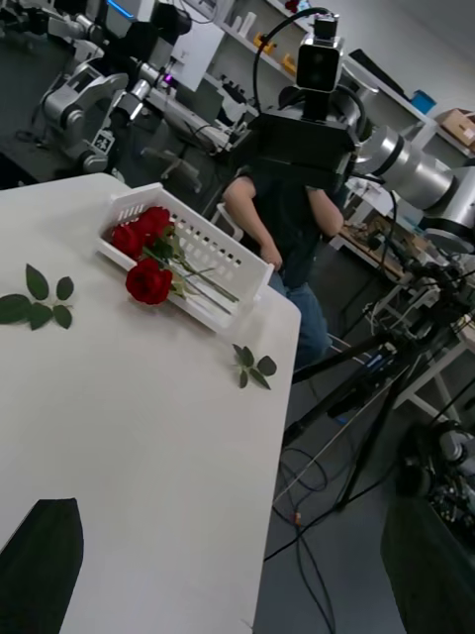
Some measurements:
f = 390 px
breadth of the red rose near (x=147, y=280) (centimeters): 8.4
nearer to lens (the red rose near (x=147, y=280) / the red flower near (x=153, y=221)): red rose
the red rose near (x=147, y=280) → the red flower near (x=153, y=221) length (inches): 8.6
